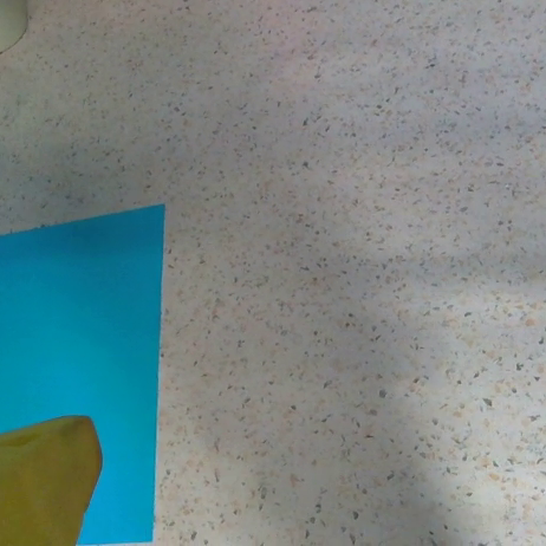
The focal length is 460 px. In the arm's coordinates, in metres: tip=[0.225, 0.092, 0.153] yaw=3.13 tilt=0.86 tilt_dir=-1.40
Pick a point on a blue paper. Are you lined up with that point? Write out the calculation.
Blue paper: at (50, 336)
Where the gripper would land if lowered vertically: (389, 444)
Offset right in the image ≈ -0.207 m
Offset up in the image ≈ 0.067 m
Image right, in the arm's axes = (cos(yaw), sin(yaw)) = (cos(3.13), sin(3.13)) = (-1.000, 0.012)
Image up, in the arm's axes = (-sin(yaw), cos(yaw)) = (-0.012, -1.000)
Move = offset right · image right + offset up · image up = -0.207 · (-1.000, 0.012) + 0.067 · (-0.012, -1.000) = (0.206, -0.069) m
Target = tip + move = (0.225, 0.092) + (0.206, -0.069) = (0.431, 0.023) m
Length of the move = √(0.206² + (-0.069)²) = 0.217 m
Lined up (within 0.02 m)? 0.217 ≥ 0.02, so no
